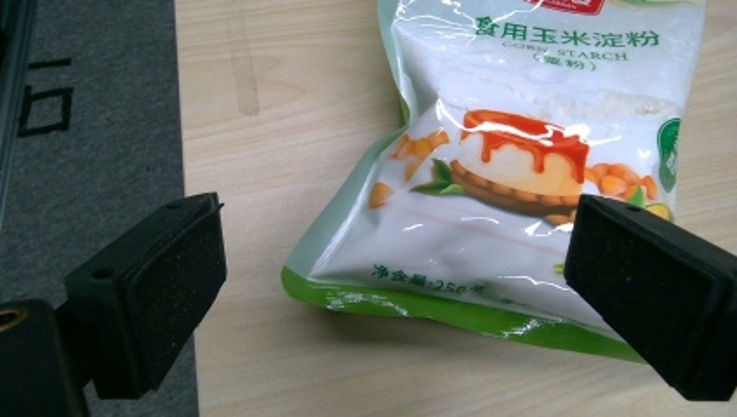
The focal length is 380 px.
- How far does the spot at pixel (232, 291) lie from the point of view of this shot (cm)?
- Approximately 15.2 cm
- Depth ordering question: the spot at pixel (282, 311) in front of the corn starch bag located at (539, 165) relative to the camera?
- No
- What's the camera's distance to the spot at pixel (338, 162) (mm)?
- Approximately 172 mm
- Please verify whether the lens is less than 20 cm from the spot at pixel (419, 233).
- Yes
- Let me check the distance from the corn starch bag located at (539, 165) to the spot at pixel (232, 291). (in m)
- Approximately 0.124 m
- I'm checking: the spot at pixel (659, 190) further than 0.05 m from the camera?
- Yes
